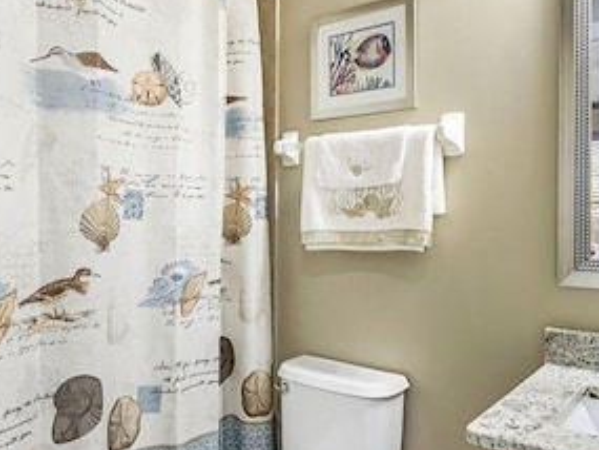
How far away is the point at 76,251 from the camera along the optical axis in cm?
143

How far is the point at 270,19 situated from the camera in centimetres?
190

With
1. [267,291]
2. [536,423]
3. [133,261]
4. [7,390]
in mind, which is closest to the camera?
[536,423]

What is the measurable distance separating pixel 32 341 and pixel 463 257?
113 centimetres

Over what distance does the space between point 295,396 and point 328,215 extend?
1.87 feet

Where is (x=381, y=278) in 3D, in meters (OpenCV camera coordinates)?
(0.26, 0.17, 1.67)

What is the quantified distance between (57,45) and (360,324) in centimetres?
115

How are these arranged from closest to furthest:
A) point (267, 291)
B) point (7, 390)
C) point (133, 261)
point (7, 390) → point (133, 261) → point (267, 291)

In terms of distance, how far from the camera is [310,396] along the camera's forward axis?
1654 mm

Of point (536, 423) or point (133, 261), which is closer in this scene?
point (536, 423)

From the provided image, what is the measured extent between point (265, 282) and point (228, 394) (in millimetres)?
392

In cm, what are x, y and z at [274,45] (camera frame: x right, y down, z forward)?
(-8, -63, 189)

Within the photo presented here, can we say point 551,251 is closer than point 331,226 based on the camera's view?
Yes

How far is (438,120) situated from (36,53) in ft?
3.48

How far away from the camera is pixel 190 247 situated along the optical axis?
1674mm

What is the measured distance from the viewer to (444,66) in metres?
1.53

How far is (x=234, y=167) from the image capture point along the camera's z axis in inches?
72.1

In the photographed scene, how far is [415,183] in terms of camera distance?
4.96ft

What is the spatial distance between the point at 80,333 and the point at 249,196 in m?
0.66

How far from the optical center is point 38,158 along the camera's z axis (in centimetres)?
137

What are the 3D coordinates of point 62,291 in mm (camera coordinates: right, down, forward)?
(-589, 166, 1412)

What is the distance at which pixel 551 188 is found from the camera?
1.35m

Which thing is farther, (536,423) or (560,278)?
(560,278)
